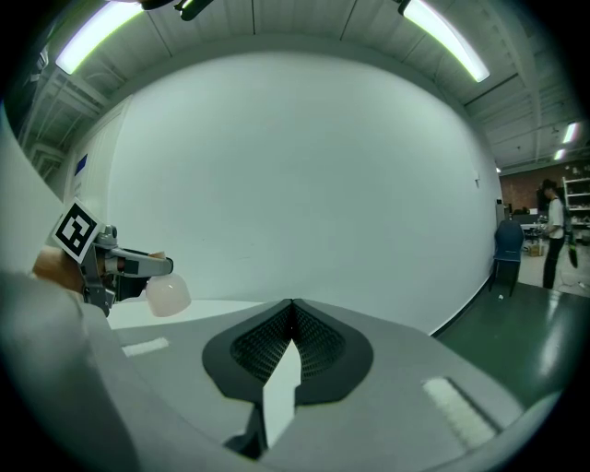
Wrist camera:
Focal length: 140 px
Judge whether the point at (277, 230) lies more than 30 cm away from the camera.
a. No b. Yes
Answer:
b
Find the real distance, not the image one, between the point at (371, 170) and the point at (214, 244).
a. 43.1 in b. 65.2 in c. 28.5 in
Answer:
c
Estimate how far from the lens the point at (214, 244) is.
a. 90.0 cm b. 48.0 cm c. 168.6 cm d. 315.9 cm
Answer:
b
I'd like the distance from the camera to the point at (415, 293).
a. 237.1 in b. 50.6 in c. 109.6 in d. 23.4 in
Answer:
d
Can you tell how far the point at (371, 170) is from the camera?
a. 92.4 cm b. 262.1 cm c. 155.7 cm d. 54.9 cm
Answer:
d
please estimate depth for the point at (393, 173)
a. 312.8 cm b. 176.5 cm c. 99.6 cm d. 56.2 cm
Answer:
d
